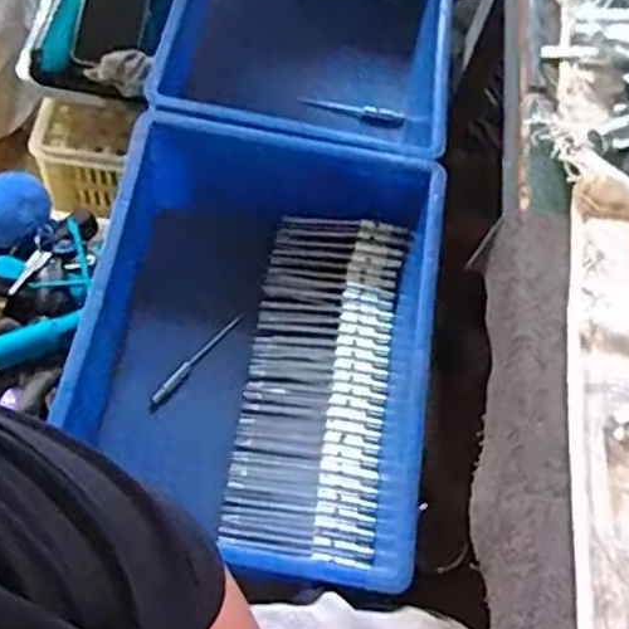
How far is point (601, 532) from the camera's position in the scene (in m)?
0.44

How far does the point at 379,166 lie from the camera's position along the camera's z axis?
78.7cm

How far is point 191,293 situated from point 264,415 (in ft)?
0.51

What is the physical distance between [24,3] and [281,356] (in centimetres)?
60.1

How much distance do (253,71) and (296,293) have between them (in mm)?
460

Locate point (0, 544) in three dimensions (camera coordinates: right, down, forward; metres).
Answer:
(-0.092, 0.068, 0.225)

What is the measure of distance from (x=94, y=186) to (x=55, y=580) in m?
0.76

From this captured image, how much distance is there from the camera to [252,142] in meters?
0.79

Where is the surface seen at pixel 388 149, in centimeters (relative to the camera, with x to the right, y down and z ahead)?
(7.2, -16.3, 79.1)

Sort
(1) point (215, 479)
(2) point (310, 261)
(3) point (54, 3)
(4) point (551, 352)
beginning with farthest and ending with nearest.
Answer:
1. (3) point (54, 3)
2. (2) point (310, 261)
3. (1) point (215, 479)
4. (4) point (551, 352)

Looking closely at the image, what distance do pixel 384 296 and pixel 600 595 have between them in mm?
414

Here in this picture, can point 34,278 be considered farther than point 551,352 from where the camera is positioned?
Yes

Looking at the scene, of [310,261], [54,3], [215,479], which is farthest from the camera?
[54,3]

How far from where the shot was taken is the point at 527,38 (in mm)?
619

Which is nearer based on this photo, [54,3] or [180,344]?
[180,344]

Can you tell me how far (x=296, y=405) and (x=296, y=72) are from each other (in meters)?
0.57

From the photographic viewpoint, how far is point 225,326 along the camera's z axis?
0.81 m

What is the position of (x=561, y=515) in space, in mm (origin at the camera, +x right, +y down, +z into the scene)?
(136, 111, 444)

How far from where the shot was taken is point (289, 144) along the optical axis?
0.79 metres

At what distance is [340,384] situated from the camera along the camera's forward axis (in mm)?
748

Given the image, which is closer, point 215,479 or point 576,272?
point 576,272

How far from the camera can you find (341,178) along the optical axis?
0.80 m

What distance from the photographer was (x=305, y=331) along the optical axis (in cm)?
78.2
